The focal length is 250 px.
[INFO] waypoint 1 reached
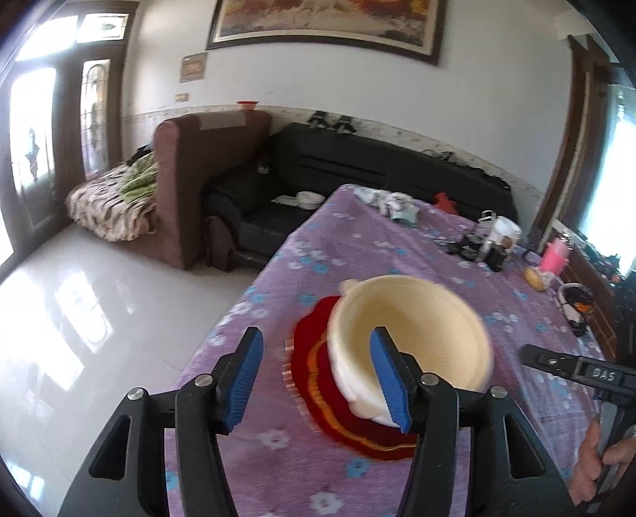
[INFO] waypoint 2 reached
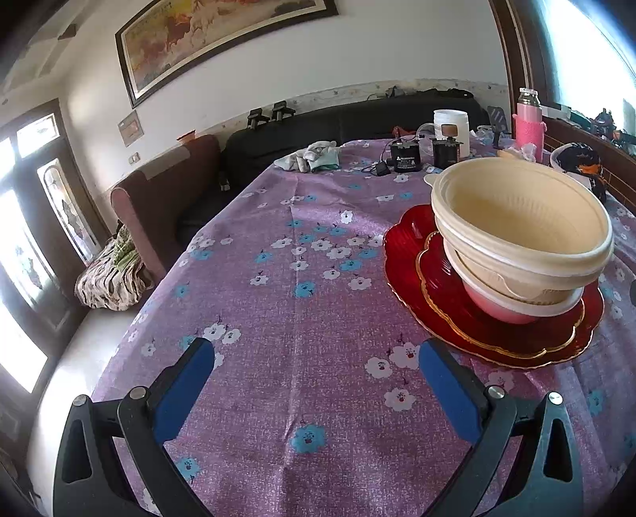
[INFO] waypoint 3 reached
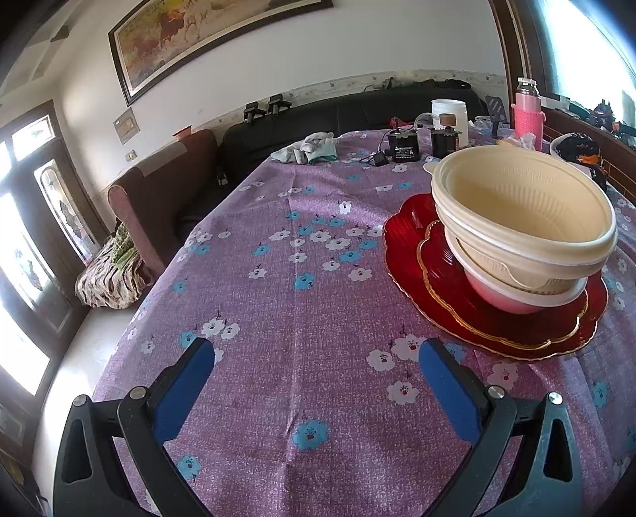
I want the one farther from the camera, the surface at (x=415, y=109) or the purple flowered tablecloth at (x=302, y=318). The surface at (x=415, y=109) is further away.
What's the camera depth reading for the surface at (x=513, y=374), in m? The depth is 0.113 m.
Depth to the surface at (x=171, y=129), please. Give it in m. I'd estimate 1.571 m.
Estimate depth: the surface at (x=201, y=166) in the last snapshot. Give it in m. Depth: 1.442 m.
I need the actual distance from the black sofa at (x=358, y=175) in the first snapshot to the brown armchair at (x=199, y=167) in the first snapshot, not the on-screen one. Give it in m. About 0.980 m.
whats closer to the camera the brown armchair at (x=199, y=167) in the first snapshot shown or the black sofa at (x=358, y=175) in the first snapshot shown Pretty sure it's the brown armchair.
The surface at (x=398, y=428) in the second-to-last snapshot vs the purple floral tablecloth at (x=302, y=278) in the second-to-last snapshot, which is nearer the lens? Going with the surface at (x=398, y=428) in the second-to-last snapshot.
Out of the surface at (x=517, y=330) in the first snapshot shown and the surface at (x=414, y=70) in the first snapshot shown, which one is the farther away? The surface at (x=414, y=70) in the first snapshot shown is the more distant one.
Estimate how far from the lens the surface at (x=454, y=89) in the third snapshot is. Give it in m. I'd say 1.060 m.
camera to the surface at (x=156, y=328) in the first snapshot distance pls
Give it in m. Depth: 1.035 m.
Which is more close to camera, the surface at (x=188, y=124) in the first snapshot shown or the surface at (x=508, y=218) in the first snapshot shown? The surface at (x=188, y=124) in the first snapshot shown is in front.
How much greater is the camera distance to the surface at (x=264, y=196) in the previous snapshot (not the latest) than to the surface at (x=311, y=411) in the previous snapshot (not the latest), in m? About 0.338 m.
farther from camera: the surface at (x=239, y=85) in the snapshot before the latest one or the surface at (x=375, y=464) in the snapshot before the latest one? The surface at (x=239, y=85) in the snapshot before the latest one, by depth.
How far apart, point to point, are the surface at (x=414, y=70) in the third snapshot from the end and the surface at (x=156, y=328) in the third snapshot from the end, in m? It comes to 2.295 m.
